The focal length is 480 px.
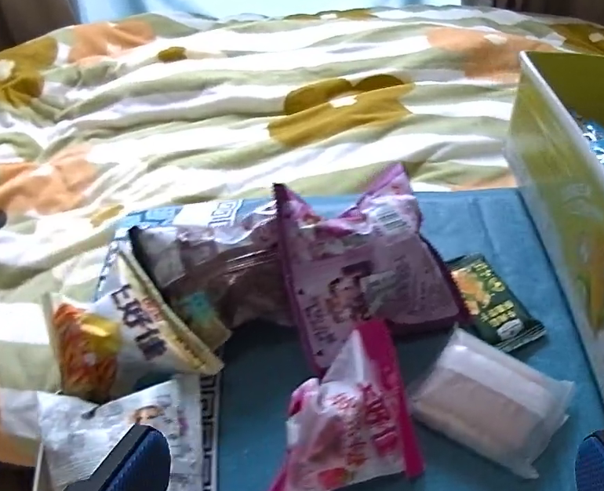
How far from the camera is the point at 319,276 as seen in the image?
0.31 metres

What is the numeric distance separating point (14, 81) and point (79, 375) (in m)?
0.99

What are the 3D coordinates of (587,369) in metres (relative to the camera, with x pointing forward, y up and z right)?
(0.293, -0.087, 0.202)

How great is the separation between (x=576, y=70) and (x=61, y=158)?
88.4cm

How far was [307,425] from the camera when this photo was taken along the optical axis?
252 millimetres

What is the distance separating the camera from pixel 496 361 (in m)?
0.28

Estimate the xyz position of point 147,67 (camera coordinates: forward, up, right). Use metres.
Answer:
(0.992, 0.396, -0.351)

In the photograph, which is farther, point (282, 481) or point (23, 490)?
point (23, 490)

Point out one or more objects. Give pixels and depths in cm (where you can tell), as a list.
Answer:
- flowered quilt (188,129): 87.8 cm
- small dark green packet (498,301): 33.5 cm
- purple packet (361,270): 29.7 cm
- clear-wrapped white pack (490,399)
- pink packet (353,427): 25.3 cm

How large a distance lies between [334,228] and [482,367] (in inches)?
4.93

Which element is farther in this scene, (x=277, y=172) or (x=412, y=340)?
(x=277, y=172)

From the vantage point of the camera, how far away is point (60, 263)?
0.70 metres

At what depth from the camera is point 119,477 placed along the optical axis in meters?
0.09

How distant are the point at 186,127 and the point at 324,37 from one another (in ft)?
1.25

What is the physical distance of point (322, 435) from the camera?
24.8cm

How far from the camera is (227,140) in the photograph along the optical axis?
828 millimetres

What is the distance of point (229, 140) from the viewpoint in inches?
32.56

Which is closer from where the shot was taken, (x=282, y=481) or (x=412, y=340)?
(x=282, y=481)
